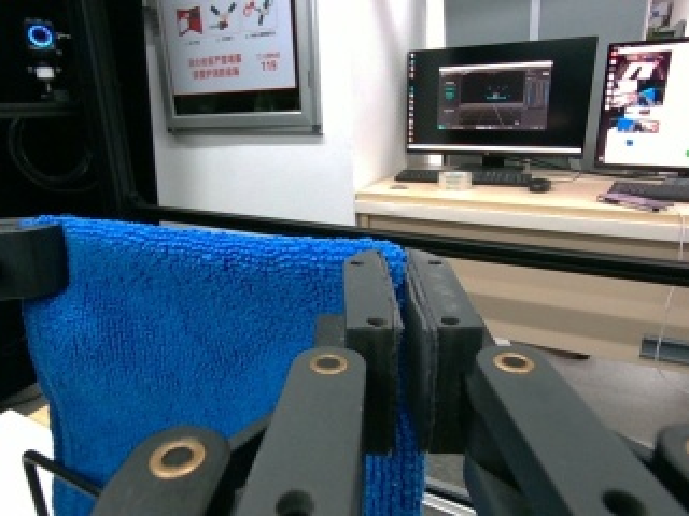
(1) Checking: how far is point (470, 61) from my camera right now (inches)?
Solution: 61.9
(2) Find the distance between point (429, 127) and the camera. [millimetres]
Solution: 1709
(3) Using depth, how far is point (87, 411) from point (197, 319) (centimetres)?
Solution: 7.3
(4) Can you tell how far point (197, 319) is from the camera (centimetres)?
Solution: 14.6
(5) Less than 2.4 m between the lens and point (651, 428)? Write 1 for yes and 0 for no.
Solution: 1
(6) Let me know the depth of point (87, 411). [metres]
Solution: 0.178
